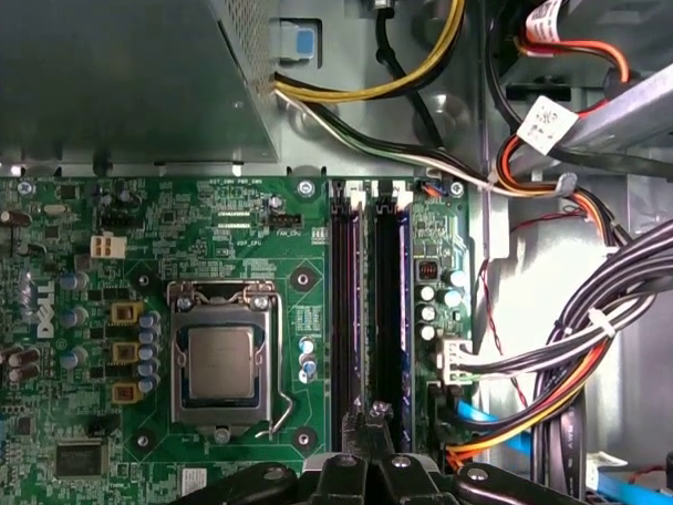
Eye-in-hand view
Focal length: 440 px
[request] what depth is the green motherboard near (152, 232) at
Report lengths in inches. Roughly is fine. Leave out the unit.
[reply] 8
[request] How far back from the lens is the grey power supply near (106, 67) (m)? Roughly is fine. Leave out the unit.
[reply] 0.12
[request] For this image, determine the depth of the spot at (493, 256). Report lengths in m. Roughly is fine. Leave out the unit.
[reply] 0.22
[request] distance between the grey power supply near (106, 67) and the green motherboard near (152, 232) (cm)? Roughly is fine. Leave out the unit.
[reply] 10
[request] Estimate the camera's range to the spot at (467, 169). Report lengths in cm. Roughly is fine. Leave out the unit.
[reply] 20
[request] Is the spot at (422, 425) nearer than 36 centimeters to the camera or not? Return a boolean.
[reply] True
